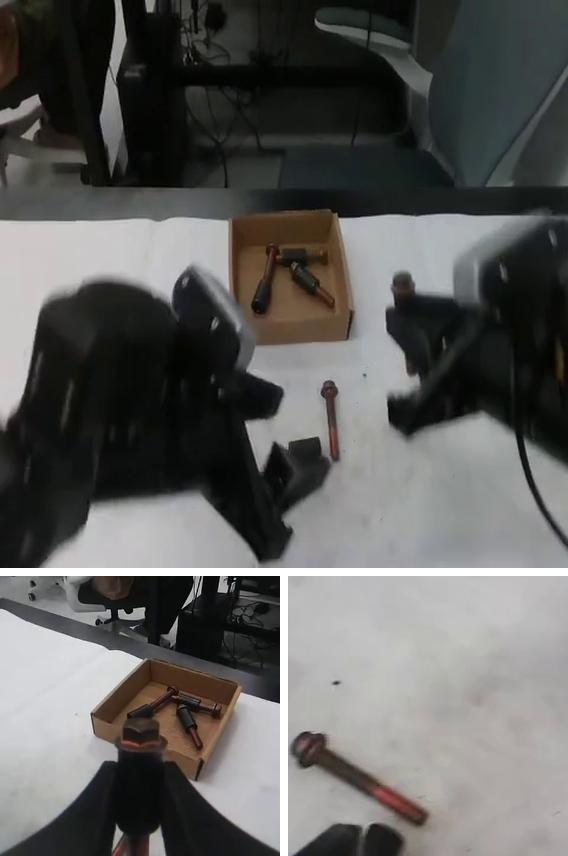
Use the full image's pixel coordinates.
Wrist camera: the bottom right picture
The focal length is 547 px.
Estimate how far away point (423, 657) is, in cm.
33.4
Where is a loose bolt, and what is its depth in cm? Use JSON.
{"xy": [358, 779], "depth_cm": 26.5}
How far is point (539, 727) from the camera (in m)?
0.311
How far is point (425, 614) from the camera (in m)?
0.359
